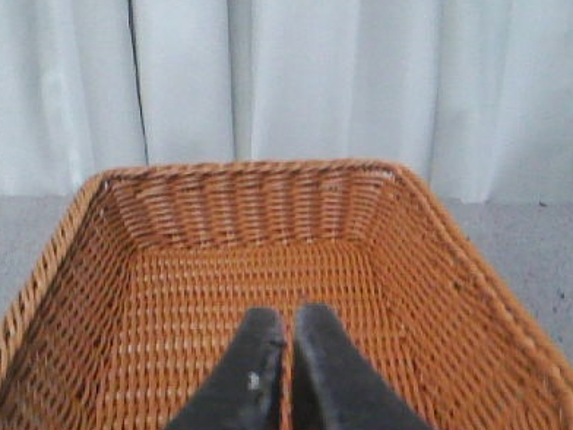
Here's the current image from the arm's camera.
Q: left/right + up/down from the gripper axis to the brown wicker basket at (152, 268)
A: left by 8.6 cm / down by 15.6 cm
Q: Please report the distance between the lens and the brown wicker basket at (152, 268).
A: 49.9 cm
